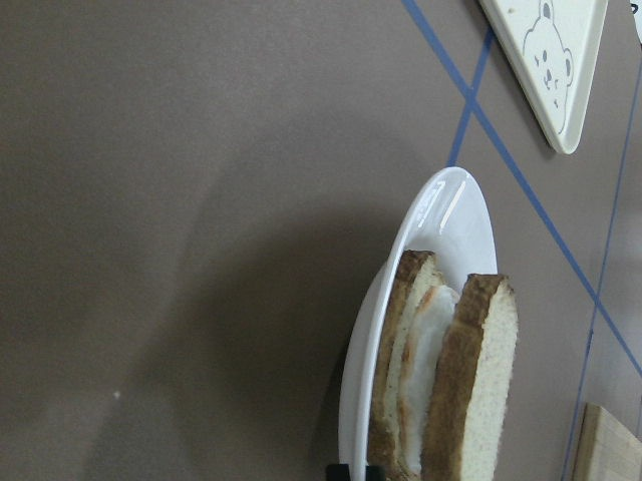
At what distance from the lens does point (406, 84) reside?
0.272 m

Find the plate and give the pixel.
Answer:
(431, 215)

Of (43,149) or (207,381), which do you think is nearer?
(43,149)

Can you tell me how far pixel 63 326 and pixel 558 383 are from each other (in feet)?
1.643

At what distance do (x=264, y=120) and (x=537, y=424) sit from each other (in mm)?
421

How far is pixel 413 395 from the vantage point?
0.615 ft

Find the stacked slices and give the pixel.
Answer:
(482,391)

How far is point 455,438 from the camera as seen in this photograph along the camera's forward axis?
0.584 ft

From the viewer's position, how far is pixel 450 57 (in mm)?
306

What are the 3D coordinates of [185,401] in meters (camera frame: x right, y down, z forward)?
(-0.051, 0.059, 0.175)

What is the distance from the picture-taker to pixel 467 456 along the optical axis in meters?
0.183

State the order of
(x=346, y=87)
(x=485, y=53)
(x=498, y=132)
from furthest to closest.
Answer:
(x=498, y=132) > (x=485, y=53) > (x=346, y=87)

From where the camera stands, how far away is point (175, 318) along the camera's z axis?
0.172m

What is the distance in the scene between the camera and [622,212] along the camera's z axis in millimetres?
659

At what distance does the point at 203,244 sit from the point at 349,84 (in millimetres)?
115

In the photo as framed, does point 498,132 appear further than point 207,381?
Yes

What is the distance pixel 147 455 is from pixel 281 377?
6.4 centimetres

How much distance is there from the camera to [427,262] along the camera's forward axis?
20.2 centimetres

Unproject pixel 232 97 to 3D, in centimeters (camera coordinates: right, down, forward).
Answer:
(-3.6, -5.8, 18.6)
